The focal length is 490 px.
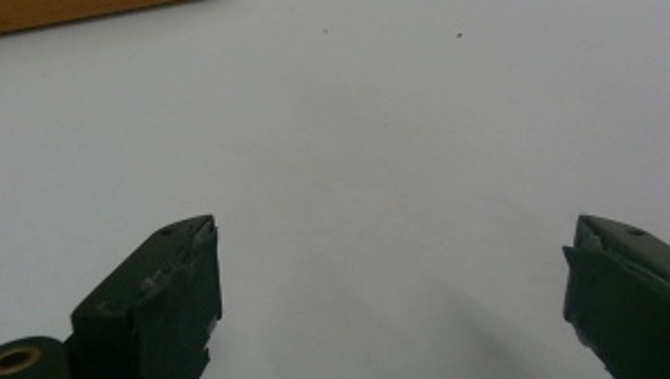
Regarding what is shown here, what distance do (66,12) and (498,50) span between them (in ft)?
0.49

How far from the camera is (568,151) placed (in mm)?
155

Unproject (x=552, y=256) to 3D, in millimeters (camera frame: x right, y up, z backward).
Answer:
(61, -19, -134)

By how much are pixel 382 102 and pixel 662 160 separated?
93mm

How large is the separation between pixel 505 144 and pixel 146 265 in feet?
0.39

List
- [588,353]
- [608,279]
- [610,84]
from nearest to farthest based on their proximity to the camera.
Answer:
1. [608,279]
2. [588,353]
3. [610,84]

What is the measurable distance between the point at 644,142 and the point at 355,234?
104 millimetres

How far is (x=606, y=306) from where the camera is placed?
7.9 centimetres

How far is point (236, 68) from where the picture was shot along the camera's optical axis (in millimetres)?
168

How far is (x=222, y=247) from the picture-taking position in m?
0.13

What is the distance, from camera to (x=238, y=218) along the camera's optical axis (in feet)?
0.45

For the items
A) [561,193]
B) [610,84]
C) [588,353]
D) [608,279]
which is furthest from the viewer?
[610,84]

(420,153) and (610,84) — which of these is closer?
(420,153)

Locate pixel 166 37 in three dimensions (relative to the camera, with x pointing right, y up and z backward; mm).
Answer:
(-59, 53, -175)

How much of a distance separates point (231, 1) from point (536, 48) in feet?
0.38

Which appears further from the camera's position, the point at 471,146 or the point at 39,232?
the point at 471,146

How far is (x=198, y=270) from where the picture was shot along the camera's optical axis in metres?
0.08

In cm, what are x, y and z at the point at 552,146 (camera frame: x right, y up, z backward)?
(7.0, 1.4, -15.6)

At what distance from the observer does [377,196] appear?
0.14 meters

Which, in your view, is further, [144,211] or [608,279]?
[144,211]

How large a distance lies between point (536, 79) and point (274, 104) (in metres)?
0.09

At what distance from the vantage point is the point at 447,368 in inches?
4.60

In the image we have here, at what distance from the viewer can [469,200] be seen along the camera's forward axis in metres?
0.14
